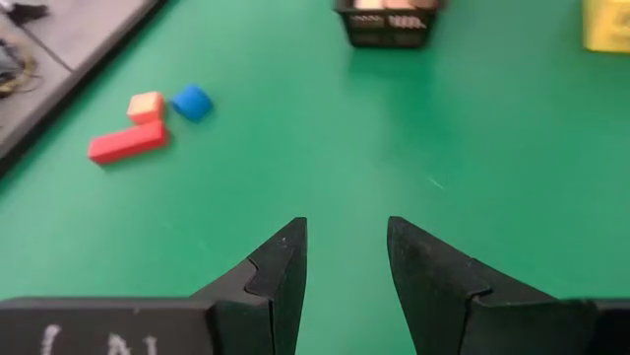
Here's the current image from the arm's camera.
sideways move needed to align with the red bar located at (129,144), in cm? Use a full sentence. The lateral offset of the red bar located at (129,144) from the gripper fingertips is 19.8 centimeters left.
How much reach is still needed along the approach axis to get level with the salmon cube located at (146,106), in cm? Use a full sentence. The fingertips would draw level with the salmon cube located at (146,106) after a forward move of 25.2 centimeters.
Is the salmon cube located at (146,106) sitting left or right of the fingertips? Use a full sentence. Relative to my fingers, the salmon cube located at (146,106) is on my left.
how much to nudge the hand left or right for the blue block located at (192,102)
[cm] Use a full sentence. Compared with the fingertips, the blue block located at (192,102) sits off to the side by 14.2 centimeters left.
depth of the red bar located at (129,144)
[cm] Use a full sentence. The red bar located at (129,144) has a depth from the camera of 31.5 centimeters.
